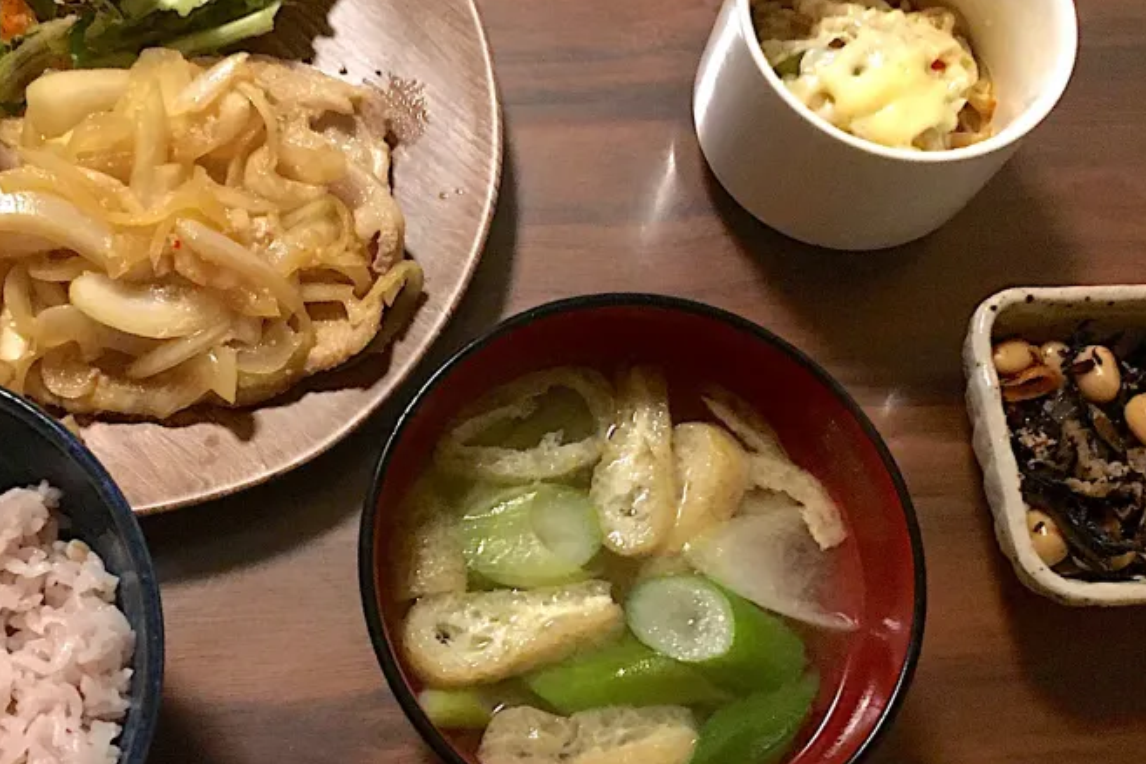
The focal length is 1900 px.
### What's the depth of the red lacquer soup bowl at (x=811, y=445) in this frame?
About 403 millimetres from the camera.

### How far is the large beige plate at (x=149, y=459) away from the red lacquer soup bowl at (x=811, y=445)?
144 millimetres

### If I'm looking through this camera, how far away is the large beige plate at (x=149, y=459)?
It's 417 millimetres away.

